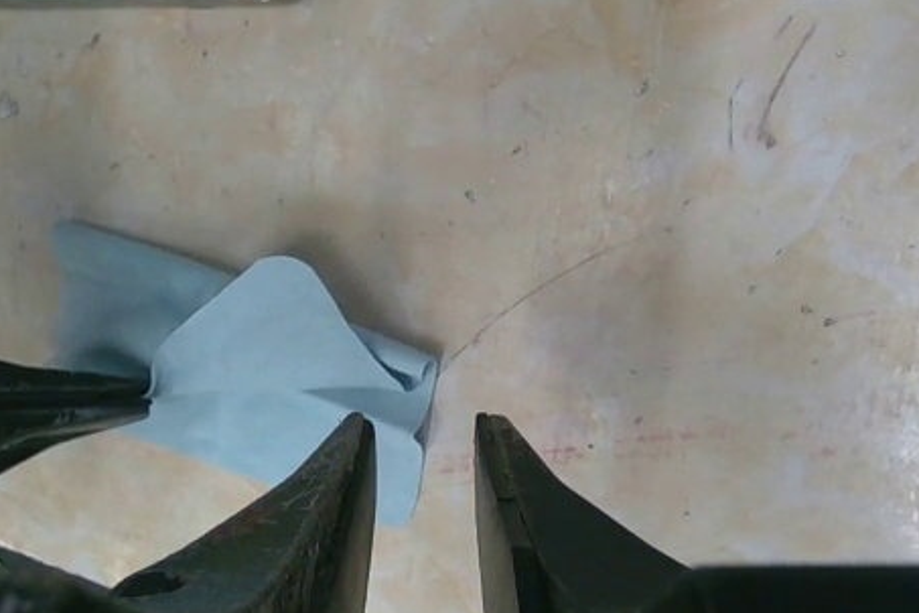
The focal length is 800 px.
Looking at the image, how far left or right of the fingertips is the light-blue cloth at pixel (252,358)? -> Left 53 mm.
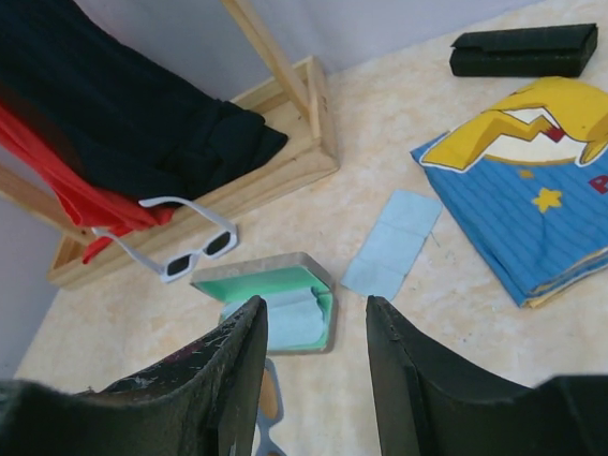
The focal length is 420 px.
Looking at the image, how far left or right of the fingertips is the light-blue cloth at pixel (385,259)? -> Right 68 mm.
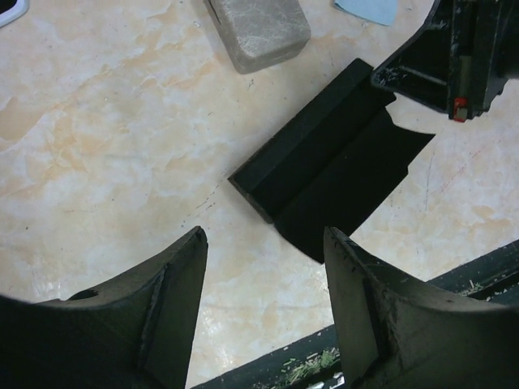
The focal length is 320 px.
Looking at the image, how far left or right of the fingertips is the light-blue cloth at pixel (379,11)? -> Right 114 mm.
